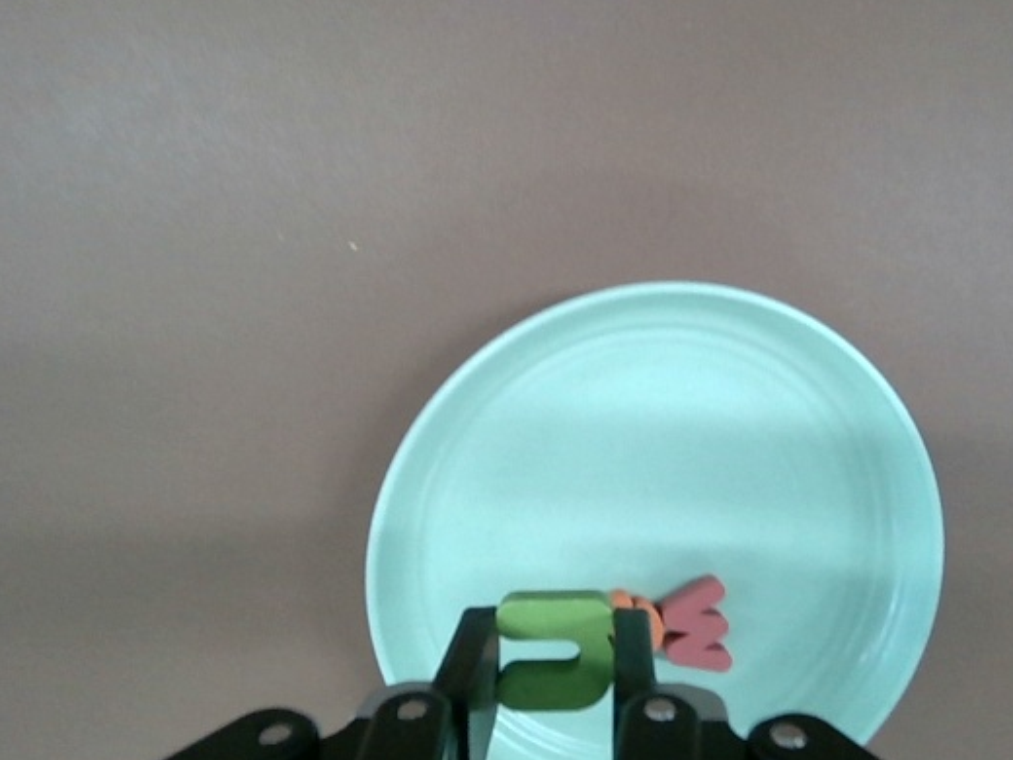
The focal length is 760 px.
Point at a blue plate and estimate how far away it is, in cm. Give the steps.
Location: (649, 437)
Opposite edges: (395, 460), (942, 539)
Size in the image = √((942 − 395)² + (539 − 460)²) = 553 px
Actual size ≈ 19.0 cm
Depth = focal length × actual size / size in the image = 760 × 19.0 / 553 = 26.1 cm
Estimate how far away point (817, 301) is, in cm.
27.6
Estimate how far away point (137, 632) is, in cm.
26.2
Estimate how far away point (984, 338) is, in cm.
28.5
